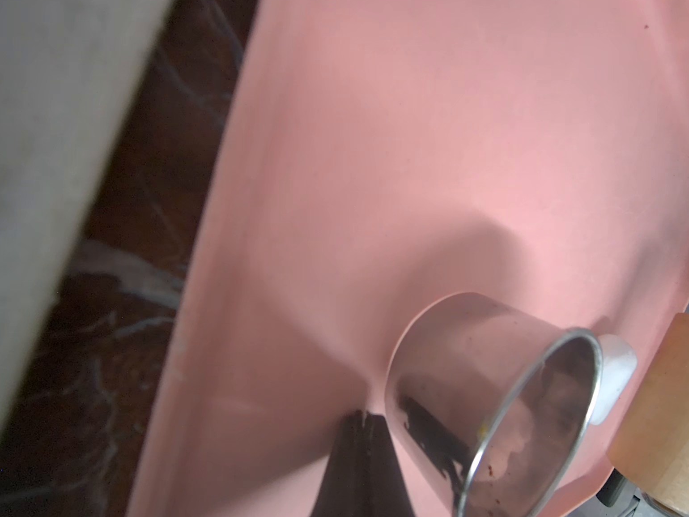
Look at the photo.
[request] Depth order question: does the spot at (342, 271) come after the spot at (612, 57) going away from the camera? (yes/no)
[reply] no
[request] From this vantage point, how far off is the spot at (389, 290), in cm? Number only.
[reply] 8.9
[request] Where along the depth axis is the spot at (419, 290), counting from the camera, in cm? Number only.
[reply] 9.5
[request] how far away is the spot at (612, 57) from the spot at (66, 467)
[cm] Number only.
[reply] 19.9
[request] Please tell me the depth of the spot at (66, 467) as seen from the camera. [cm] Number only.
[reply] 6.4
[request] How far is the spot at (179, 258) from me, looking through this camera, in cm? Number only.
[reply] 6.3
